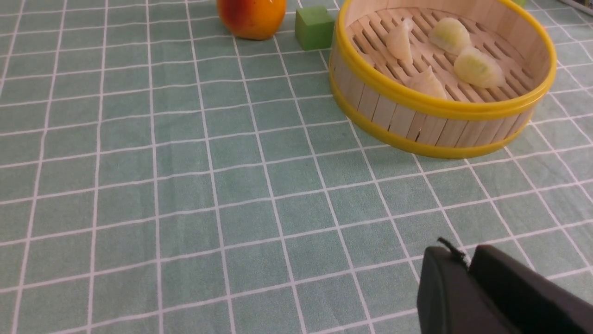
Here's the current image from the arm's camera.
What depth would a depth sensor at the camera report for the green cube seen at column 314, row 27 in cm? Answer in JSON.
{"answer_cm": 47.5}
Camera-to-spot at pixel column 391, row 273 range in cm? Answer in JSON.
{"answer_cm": 32.8}
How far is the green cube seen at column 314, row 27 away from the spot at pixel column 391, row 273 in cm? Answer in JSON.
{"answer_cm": 28.9}
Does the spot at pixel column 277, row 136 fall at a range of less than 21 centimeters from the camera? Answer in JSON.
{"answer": false}
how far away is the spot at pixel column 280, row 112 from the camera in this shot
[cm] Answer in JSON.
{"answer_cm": 43.0}
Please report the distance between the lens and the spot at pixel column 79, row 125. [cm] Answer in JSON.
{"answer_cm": 40.4}
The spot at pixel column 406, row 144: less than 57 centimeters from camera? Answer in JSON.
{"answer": true}
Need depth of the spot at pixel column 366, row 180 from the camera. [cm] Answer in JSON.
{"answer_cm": 38.3}
